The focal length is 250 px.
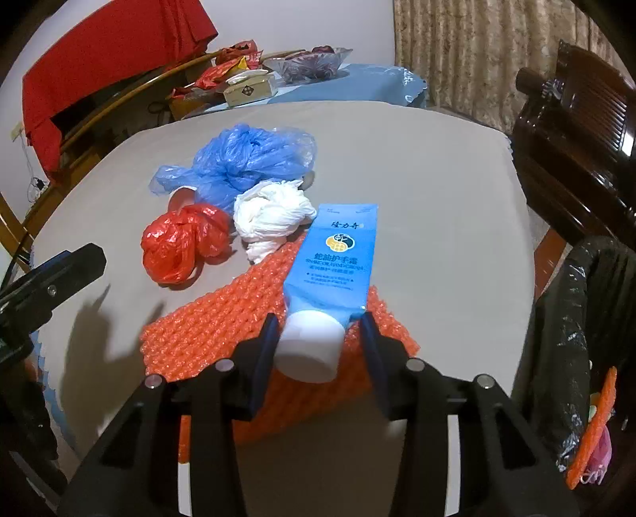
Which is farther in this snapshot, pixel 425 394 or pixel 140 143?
pixel 140 143

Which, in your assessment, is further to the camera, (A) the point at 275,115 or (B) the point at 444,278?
(A) the point at 275,115

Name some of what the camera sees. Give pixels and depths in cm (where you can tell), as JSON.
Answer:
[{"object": "orange bubble wrap", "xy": [211, 326], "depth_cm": 13.1}, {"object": "black bin", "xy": [576, 338]}, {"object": "blue tube", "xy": [338, 259], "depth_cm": 14.1}]

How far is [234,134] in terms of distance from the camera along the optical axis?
0.591ft

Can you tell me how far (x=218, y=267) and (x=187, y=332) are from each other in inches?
2.44

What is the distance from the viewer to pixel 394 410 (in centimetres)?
6.2

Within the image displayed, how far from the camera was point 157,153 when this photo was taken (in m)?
0.402

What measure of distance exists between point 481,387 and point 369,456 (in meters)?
0.070

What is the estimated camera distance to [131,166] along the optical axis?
0.407 m

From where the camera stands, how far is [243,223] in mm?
161

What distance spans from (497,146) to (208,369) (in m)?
0.408

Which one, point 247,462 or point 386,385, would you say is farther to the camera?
point 247,462

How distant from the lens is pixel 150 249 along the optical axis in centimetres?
15.4

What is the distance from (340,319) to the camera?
0.373ft

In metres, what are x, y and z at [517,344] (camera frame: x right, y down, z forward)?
(0.125, 0.052, 0.109)

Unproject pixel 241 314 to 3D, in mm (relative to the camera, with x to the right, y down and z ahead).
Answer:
(-45, 31, 135)

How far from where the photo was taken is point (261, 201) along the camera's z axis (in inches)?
6.69

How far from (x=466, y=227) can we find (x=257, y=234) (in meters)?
0.160
